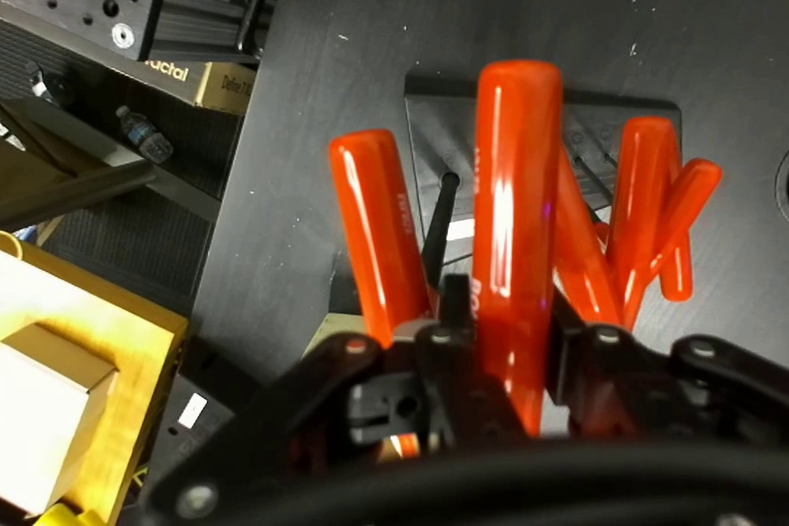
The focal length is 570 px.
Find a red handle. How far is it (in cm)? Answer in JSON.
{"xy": [517, 217], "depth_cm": 13.4}
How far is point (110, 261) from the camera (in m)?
1.396
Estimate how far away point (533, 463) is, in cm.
8.1
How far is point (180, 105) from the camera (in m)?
1.302
